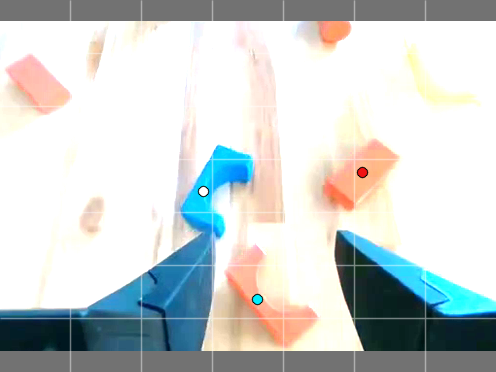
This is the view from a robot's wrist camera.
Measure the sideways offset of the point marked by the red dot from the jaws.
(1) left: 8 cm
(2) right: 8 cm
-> 2
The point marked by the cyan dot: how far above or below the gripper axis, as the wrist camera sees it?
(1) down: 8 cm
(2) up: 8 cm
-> 1
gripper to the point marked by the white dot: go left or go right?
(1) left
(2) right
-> 1
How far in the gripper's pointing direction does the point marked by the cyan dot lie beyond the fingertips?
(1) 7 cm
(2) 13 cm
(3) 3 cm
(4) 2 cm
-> 1
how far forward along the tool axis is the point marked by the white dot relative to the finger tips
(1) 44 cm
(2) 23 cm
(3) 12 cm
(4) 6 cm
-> 3
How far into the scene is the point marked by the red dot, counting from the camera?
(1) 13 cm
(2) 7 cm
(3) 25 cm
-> 3
